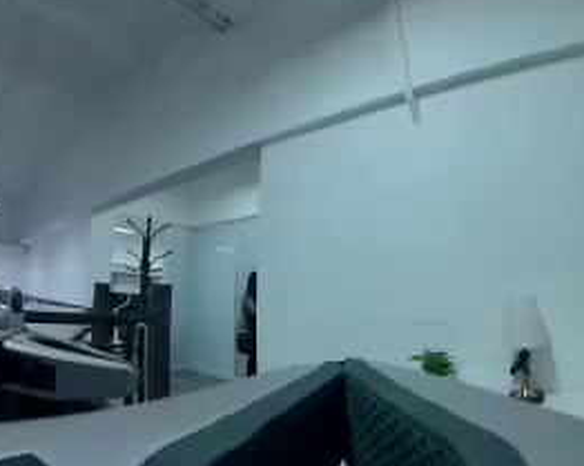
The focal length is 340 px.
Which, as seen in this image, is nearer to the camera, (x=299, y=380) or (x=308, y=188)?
(x=299, y=380)

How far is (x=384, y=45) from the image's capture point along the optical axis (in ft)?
5.436

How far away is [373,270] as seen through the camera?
1571 mm

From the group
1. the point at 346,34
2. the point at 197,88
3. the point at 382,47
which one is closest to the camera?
the point at 382,47

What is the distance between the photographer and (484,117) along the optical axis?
4.304 ft

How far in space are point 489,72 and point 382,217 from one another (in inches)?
34.53

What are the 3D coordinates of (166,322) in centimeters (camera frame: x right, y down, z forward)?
(-107.9, 76.4, 283.0)

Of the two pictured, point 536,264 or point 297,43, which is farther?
point 297,43

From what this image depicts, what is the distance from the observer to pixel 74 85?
3.825 meters

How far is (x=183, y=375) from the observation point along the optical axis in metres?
4.623

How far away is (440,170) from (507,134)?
0.344 m

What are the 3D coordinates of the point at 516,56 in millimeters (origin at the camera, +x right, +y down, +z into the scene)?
(1000, -793, 1186)

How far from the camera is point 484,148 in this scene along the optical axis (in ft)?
4.262

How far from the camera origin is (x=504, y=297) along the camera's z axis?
1.173 meters

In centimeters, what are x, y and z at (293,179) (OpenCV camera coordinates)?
(0.4, -31.9, 199.8)

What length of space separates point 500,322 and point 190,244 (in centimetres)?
478.8

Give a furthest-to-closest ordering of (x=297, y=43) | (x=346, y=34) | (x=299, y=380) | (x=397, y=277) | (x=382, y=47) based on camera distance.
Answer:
(x=297, y=43) > (x=346, y=34) > (x=382, y=47) > (x=397, y=277) > (x=299, y=380)

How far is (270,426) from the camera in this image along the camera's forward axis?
3.20 inches

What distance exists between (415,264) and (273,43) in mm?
1908

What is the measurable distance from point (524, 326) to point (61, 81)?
515.4 centimetres

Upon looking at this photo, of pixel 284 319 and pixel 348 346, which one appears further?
pixel 284 319

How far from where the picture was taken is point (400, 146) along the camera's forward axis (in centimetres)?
157.5

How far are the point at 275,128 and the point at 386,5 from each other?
1.035m
